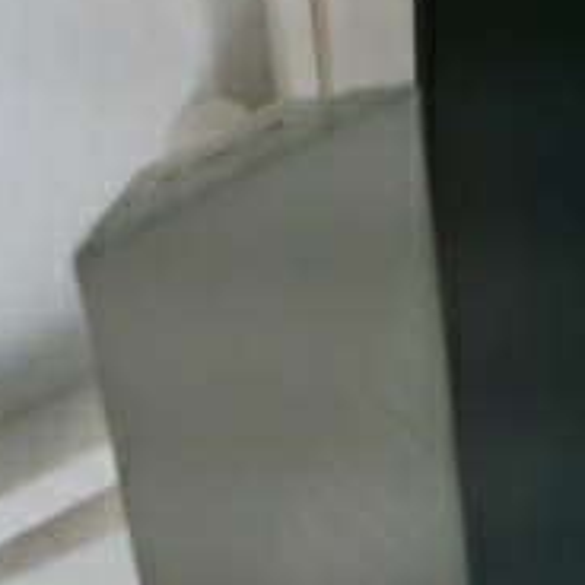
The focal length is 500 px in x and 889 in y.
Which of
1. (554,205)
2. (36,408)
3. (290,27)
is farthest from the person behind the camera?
(554,205)

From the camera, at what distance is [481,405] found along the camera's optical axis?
0.594 ft

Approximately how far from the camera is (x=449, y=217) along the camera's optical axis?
0.16 m

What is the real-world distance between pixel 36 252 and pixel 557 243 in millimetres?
165

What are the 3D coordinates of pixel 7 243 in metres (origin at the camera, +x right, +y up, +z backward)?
(-0.075, 0.007, -0.132)

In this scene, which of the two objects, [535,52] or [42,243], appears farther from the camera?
[535,52]

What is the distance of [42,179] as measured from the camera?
131mm

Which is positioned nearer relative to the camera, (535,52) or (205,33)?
(205,33)

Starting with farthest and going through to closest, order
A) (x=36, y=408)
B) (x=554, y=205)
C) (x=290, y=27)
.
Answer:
1. (x=554, y=205)
2. (x=36, y=408)
3. (x=290, y=27)

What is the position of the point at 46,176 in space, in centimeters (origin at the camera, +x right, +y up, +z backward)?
(-6.4, 1.7, -13.1)

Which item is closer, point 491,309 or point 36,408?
point 36,408

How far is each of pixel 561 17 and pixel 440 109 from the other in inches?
1.68

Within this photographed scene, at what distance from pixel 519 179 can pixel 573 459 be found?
7.4cm

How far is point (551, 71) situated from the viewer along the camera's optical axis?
0.16 metres

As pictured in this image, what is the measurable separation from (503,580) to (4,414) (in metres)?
0.18

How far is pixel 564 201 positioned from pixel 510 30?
0.04 m

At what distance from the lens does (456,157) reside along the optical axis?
159mm

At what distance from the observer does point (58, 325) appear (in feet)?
0.46

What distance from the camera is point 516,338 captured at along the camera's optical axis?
0.18 meters

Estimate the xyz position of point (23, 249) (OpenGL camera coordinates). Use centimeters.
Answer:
(-7.1, 0.6, -13.3)

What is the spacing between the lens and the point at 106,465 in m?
0.12

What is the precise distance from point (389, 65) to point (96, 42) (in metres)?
0.07

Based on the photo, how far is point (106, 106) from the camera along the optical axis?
131mm
